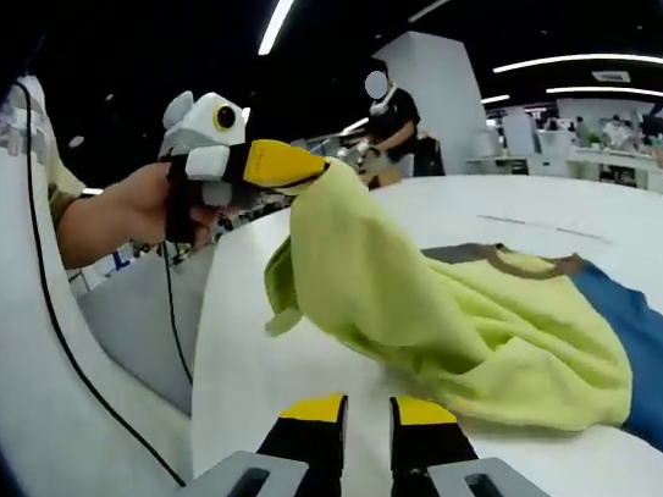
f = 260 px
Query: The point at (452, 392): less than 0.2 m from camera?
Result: Yes
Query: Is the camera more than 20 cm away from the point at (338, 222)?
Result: No
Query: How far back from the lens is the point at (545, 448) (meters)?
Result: ~0.072 m
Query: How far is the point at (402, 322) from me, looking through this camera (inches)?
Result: ~5.4 in
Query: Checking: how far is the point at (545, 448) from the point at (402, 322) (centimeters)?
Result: ~12.1 cm
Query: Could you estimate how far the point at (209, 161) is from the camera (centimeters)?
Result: ~14.9 cm
